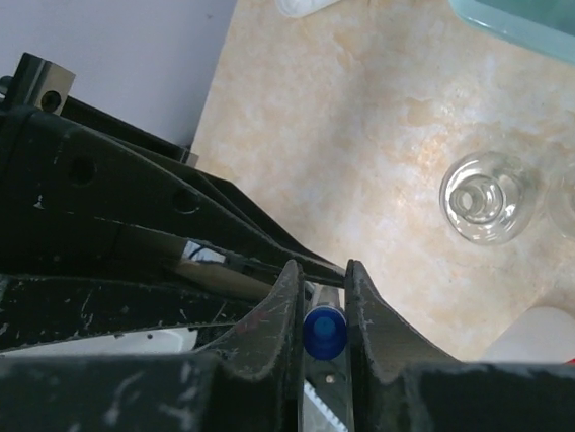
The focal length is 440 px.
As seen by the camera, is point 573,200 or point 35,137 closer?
point 35,137

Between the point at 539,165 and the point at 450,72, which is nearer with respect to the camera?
the point at 539,165

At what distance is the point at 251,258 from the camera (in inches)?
6.11

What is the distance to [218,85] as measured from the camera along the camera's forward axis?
2.102ft

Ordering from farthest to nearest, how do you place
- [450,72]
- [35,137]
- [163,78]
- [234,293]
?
[163,78]
[450,72]
[234,293]
[35,137]

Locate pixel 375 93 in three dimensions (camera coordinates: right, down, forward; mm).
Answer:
(94, -130, 457)

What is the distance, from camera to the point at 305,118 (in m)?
0.530

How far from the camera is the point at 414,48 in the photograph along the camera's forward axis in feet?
1.376

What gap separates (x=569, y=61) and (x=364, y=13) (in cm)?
29.0

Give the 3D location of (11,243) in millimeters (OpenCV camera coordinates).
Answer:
(-70, 7, 121)

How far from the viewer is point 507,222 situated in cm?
34.1

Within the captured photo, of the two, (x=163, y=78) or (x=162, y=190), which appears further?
(x=163, y=78)

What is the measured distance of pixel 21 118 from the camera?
0.112 metres

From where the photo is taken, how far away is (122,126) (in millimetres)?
164

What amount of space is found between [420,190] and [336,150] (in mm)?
116

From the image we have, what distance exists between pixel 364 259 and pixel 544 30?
0.313 metres

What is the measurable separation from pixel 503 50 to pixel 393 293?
26.3 cm

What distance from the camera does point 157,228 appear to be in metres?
0.137

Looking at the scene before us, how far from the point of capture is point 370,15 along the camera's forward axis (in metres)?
0.452

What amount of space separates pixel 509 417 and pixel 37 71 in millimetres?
132

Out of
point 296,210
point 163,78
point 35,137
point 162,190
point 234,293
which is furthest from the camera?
point 163,78

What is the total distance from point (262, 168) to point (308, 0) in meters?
0.214

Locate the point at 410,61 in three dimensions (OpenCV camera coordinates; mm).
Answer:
(124, -155, 424)
